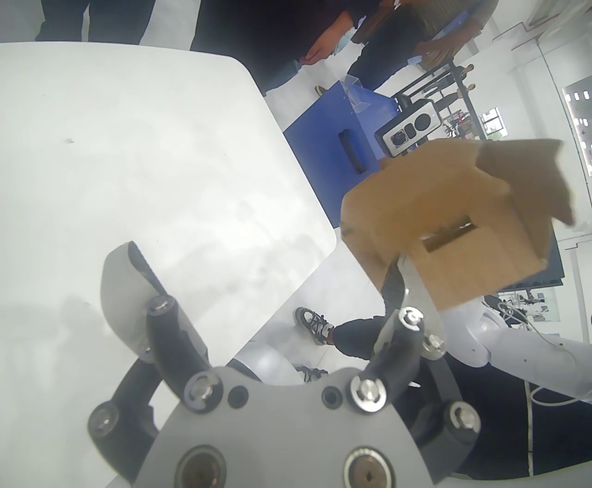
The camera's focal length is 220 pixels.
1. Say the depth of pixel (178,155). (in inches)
Close to 16.0in.
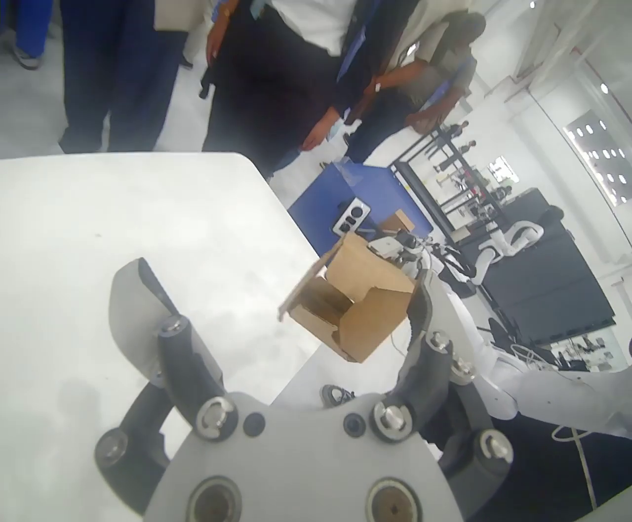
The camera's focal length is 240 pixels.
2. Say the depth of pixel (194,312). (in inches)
Close to 16.9in.
